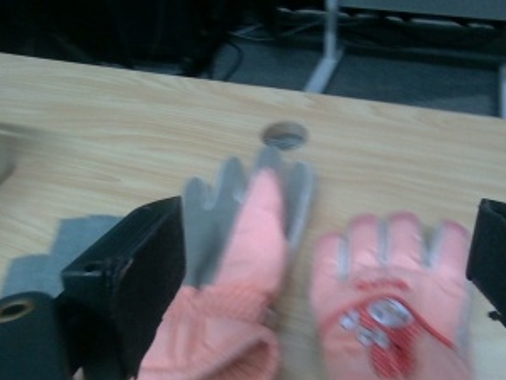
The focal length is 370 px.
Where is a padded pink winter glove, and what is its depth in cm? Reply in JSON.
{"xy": [390, 286], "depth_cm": 22.0}
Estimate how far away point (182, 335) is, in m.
0.206
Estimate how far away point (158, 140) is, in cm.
39.9
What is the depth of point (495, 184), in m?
0.334
